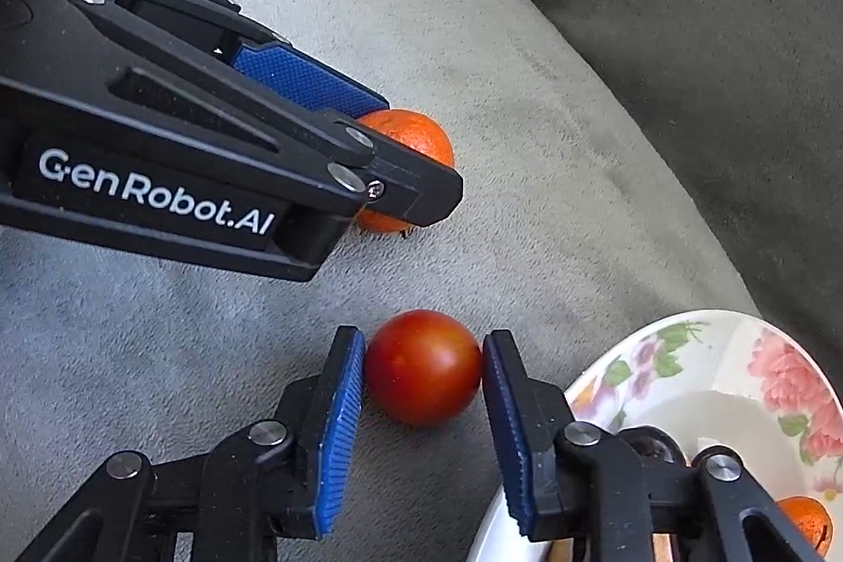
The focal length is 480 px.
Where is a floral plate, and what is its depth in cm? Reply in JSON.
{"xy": [711, 377], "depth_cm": 13.3}
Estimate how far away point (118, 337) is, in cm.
11.8
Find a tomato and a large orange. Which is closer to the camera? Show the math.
Tomato: pixel (421, 367), depth ≈ 11.2 cm
Large orange: pixel (412, 128), depth ≈ 14.2 cm
Compare the depths: 11.2 < 14.2
Answer: tomato
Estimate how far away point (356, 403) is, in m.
0.109
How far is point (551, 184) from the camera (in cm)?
18.1
